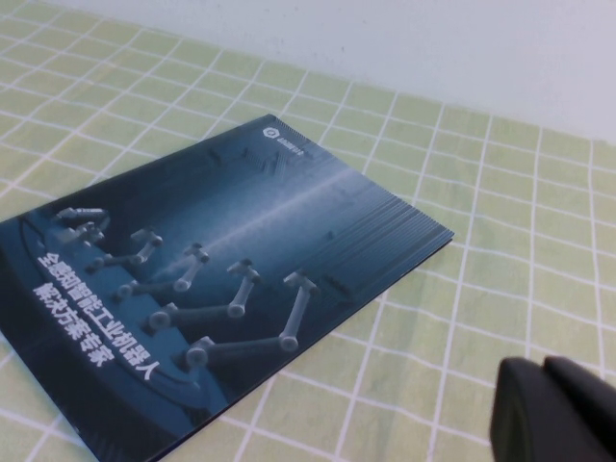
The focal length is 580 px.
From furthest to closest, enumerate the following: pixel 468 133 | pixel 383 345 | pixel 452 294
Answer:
pixel 468 133, pixel 452 294, pixel 383 345

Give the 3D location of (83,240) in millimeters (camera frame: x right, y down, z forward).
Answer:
(-147, -2, 387)

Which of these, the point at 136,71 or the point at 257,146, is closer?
the point at 257,146

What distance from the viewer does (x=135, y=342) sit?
13.22 inches

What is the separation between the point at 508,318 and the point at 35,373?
28.5cm

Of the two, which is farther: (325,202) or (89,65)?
(89,65)

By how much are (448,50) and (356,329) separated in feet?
0.976

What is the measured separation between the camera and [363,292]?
1.254 feet

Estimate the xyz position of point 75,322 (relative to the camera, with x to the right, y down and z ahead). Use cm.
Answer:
(-13.3, 4.6, 34.0)

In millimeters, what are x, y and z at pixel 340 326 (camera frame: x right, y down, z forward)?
(21, 52, 361)

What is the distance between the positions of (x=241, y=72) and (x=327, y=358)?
0.327 meters

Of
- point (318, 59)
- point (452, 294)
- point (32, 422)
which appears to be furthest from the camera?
point (318, 59)

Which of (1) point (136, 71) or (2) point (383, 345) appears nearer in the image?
(2) point (383, 345)

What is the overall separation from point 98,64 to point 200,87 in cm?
9.7

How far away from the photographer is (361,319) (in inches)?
14.45

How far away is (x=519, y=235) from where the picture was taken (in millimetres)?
440

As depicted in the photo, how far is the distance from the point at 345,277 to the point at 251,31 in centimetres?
30.9

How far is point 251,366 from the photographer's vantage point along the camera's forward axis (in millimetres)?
333

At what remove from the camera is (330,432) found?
0.311 metres

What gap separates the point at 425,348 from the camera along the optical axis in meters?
0.357

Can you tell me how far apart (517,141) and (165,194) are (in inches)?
12.42

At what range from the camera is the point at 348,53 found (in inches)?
22.03

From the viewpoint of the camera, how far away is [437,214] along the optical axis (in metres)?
0.447
